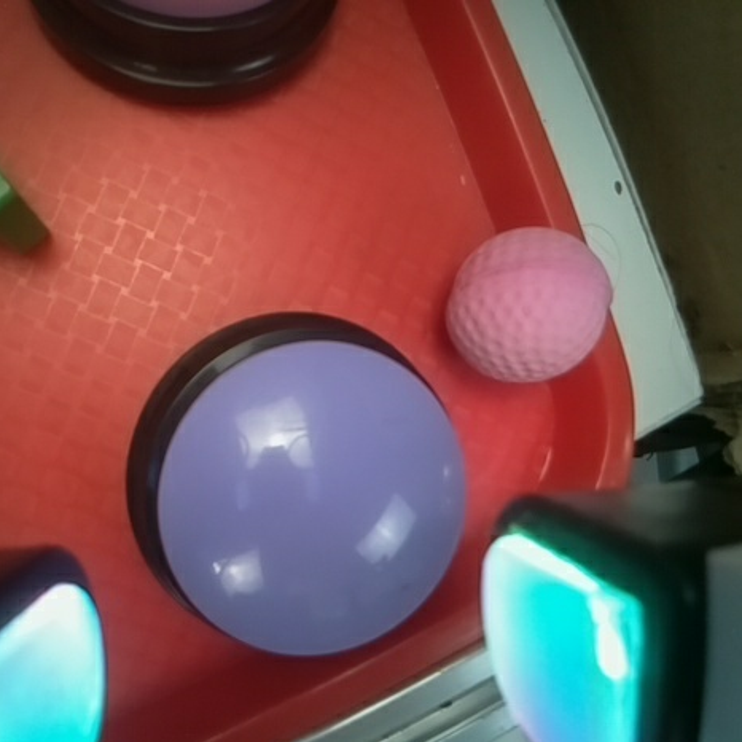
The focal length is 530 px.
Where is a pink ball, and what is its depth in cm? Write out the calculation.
Pixel: (532, 304)
Edge pixels: (504, 381), (555, 228)
Size in the image = sqrt((555 - 504)**2 + (381 - 228)**2) = 161 px
Real size ~ 4.1 cm
Depth = focal length * real size / size in the image = 530 * 4.1 / 161 = 13.5 cm
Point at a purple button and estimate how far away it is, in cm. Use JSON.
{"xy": [308, 495], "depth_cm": 11.0}
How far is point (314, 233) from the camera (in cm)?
15.2
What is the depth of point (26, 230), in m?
0.12
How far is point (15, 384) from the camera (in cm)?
13.5
